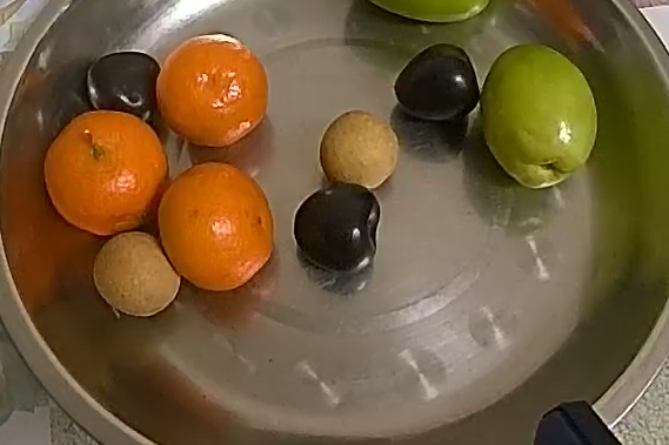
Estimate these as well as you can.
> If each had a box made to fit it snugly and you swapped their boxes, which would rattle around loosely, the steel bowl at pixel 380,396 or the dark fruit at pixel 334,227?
The dark fruit
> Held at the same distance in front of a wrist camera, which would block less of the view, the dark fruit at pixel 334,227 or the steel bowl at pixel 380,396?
The dark fruit
